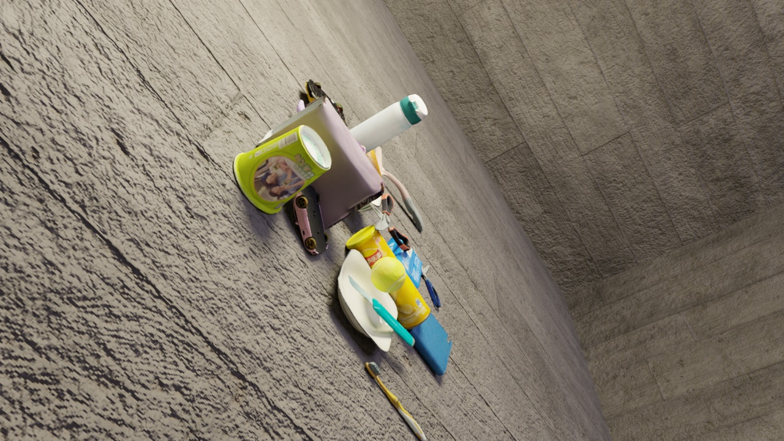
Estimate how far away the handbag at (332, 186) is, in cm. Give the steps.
Opposite edges: (290, 117), (355, 208)
Real size across the line of sight ≈ 19.9 cm
Size in pixels = √((355 - 290)² + (208 - 117)²) = 112 px
Focal length ≈ 560 px
Depth = focal length × real size / size in pixels = 560 × 19.9 / 112 = 99.5 cm
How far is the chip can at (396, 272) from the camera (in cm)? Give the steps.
Opposite edges: (357, 231), (422, 322)
Real size across the line of sight ≈ 22.1 cm
Size in pixels = √((422 - 357)² + (322 - 231)²) = 112 px
Depth = focal length × real size / size in pixels = 560 × 22.1 / 112 = 110.5 cm
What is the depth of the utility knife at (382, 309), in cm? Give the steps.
Opposite edges: (348, 277), (414, 345)
Real size across the line of sight ≈ 16.7 cm
Size in pixels = √((414 - 348)² + (345 - 277)²) = 95 px
Depth = focal length × real size / size in pixels = 560 × 16.7 / 95 = 98.4 cm
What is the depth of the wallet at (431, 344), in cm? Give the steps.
Opposite edges: (411, 329), (444, 372)
Real size across the line of sight ≈ 11.7 cm
Size in pixels = √((444 - 411)² + (372 - 329)²) = 54 px
Depth = focal length × real size / size in pixels = 560 × 11.7 / 54 = 121.3 cm
